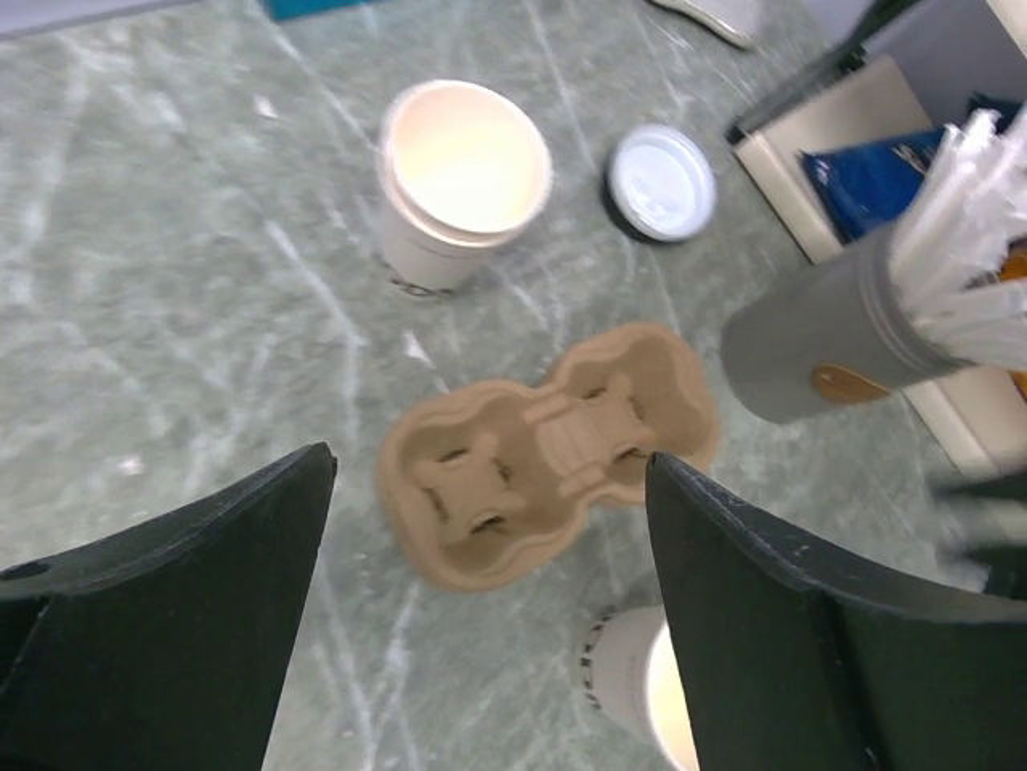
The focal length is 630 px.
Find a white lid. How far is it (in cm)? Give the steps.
Position in the image: (661, 175)
Endpoints: (621, 142), (704, 225)
Span in pixels = √((704 - 621)² + (225 - 142)²) = 117 px
Real span ≈ 9.2 cm
Depth = focal length · real span / span in pixels = 630 · 9.2 / 117 = 49.5 cm
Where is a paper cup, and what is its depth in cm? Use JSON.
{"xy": [629, 667], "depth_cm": 31.8}
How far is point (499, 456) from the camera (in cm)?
38.6
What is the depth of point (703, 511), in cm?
10.5
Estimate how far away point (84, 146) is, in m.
0.380
